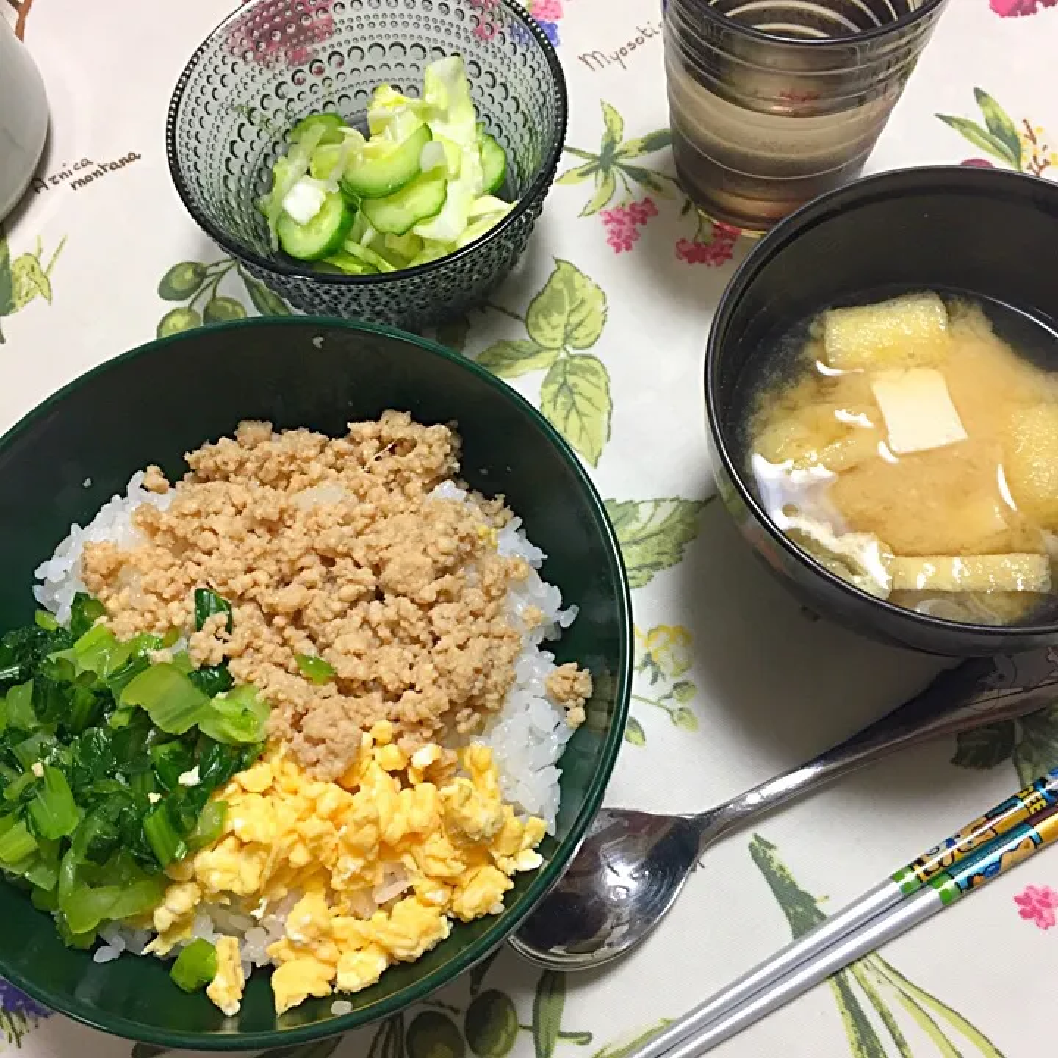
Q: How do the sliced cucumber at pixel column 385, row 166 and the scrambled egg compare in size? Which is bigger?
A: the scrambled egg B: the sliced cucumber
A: A
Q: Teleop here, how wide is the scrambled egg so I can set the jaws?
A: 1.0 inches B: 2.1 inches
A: B
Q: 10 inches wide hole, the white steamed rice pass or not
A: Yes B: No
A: A
